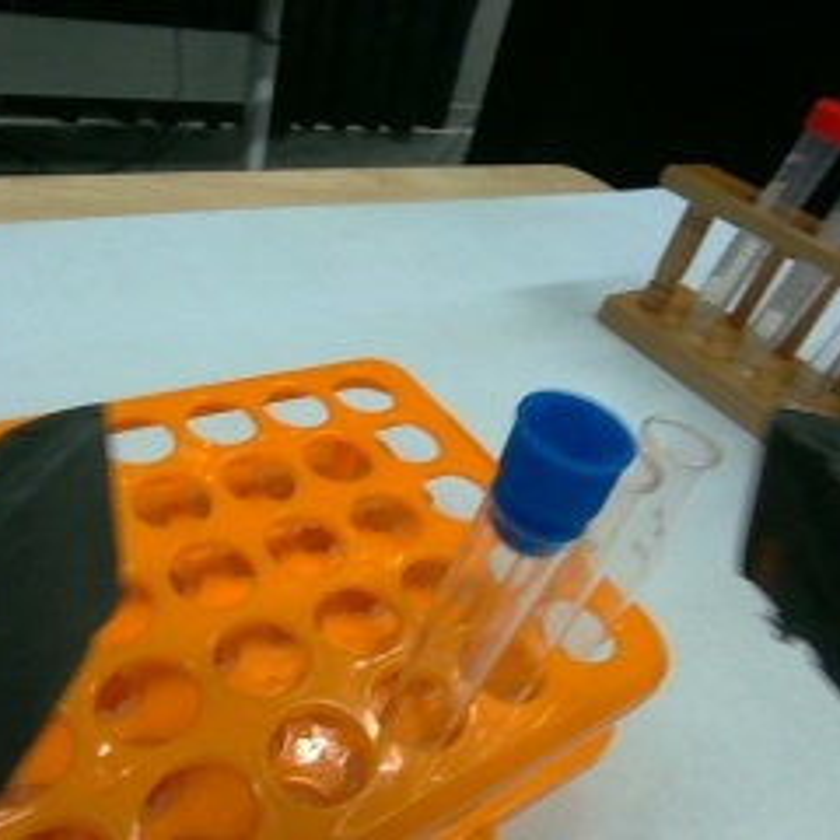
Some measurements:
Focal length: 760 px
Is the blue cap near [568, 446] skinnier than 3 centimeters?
Yes.
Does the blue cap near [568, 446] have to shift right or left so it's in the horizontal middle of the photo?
Left.
